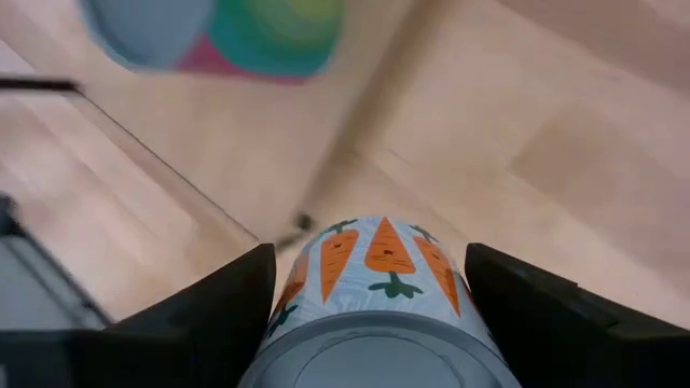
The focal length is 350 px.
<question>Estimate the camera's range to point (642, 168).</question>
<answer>Point (642, 168) sits about 0.171 m away.</answer>
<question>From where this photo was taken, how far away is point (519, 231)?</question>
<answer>Approximately 0.199 m.</answer>
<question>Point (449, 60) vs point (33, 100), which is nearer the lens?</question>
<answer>It looks like point (449, 60) is nearer.</answer>
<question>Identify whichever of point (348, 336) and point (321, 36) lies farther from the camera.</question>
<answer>Point (321, 36) is deeper.</answer>
